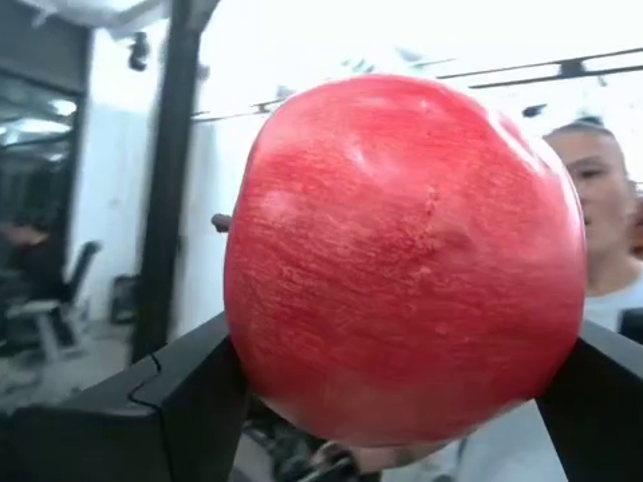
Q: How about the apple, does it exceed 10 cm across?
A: No.
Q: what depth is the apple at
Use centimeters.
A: 8.1
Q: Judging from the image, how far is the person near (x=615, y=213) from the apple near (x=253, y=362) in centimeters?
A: 64.3
